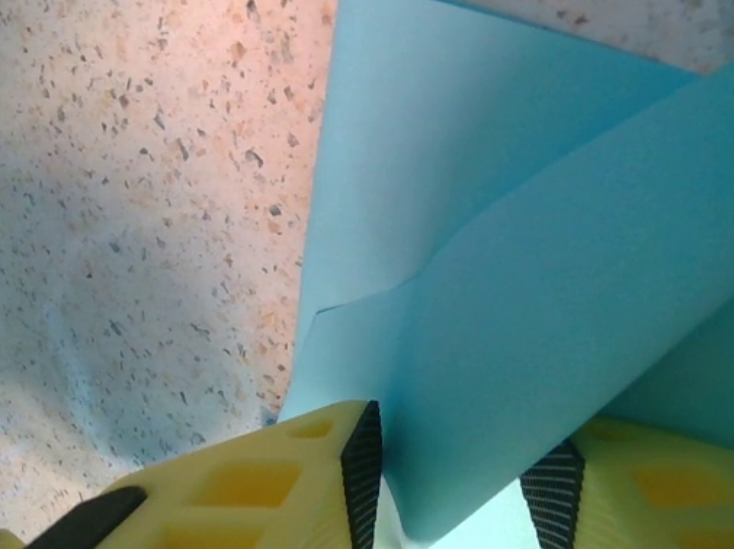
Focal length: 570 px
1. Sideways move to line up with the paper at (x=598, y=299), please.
0.6 inches right
